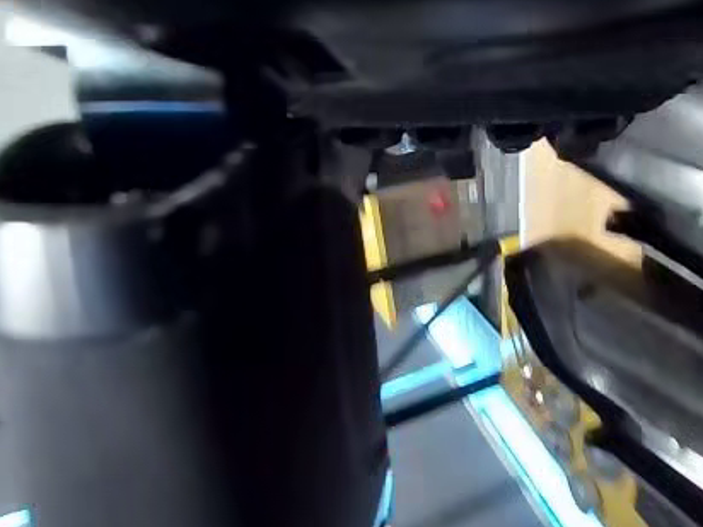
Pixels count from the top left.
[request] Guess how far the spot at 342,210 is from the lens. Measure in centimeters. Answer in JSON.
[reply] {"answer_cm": 6.7}
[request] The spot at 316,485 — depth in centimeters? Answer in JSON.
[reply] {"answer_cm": 6.3}
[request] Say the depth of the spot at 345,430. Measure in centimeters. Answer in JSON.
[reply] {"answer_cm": 6.8}
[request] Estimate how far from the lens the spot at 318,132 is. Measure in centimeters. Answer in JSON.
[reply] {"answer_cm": 6.5}
